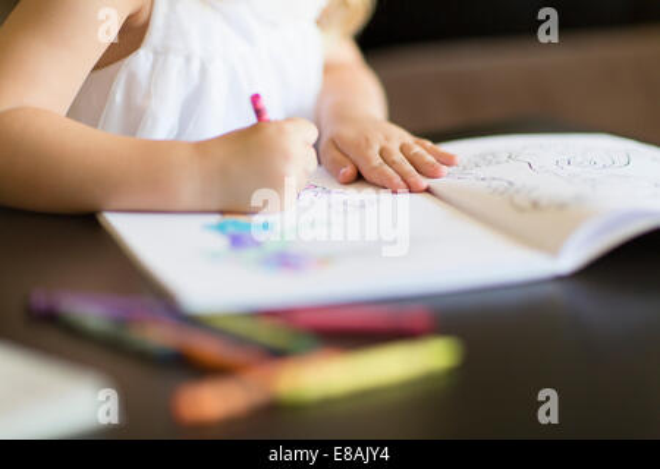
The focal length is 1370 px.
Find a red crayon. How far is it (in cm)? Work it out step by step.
Position in the image: (361, 320)
Edges: (266, 315), (434, 321)
Span in the image = sqrt((434 - 266)^2 + (321 - 315)^2) = 168 px
Actual span: about 8.7 cm
Distance = focal length * actual span / span in the image = 1370 * 8.7 / 168 = 70.9 cm
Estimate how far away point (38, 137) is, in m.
0.90
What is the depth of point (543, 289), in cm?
76.3
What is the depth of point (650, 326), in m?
0.73
